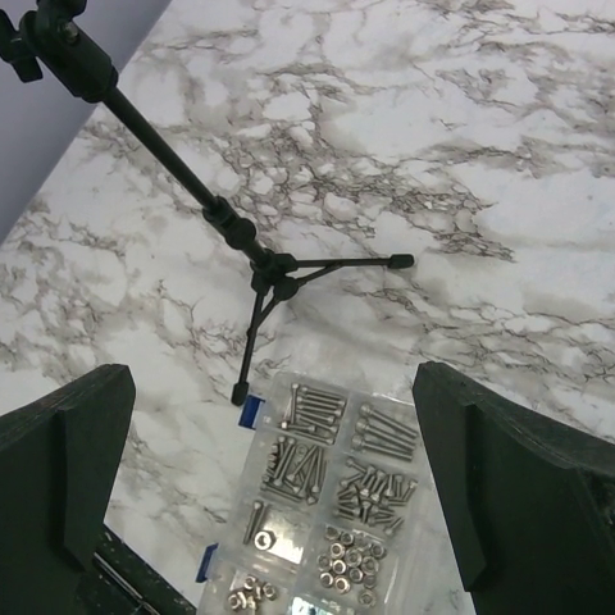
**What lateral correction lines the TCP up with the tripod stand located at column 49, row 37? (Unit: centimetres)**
left 9

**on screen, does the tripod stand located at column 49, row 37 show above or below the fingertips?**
above

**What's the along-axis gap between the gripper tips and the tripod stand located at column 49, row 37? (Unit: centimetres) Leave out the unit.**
13

